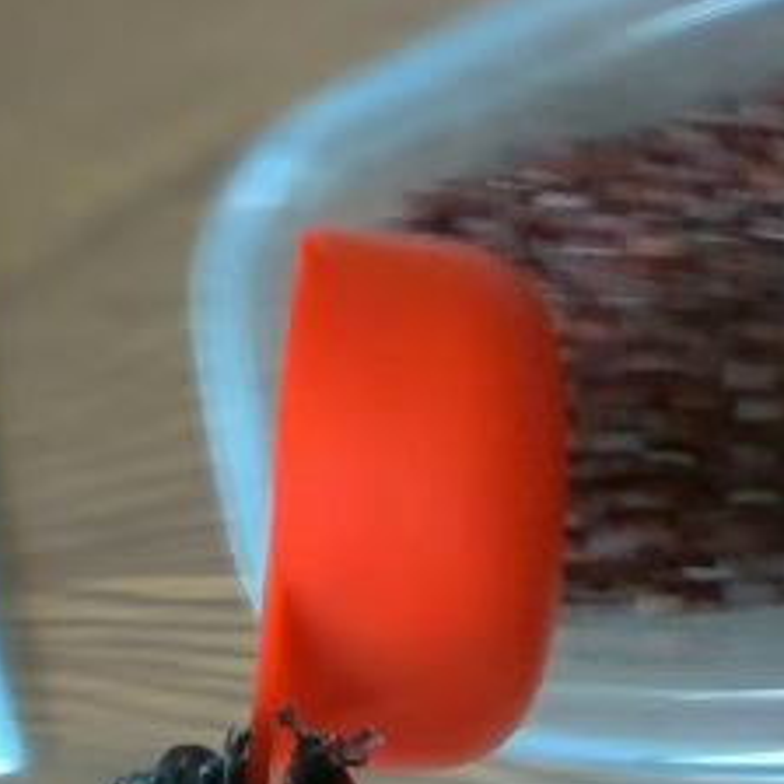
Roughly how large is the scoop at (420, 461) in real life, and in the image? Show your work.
Actual span ≈ 5.8 cm
Endpoints: (397, 764), (438, 244)
Apparent span = sqrt((438 - 397)^2 + (764 - 244)^2) = 522 px
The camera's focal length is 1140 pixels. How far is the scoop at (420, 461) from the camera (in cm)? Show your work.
Depth = focal length * actual span / apparent span = 1140 * 5.8 / 522 = 12.7 cm
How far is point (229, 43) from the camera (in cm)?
30.1
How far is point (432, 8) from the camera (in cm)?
26.2
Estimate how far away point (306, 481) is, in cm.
11.2
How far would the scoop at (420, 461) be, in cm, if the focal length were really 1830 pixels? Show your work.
Depth = focal length * actual span / apparent span = 1830 * 5.8 / 522 = 20.3 cm
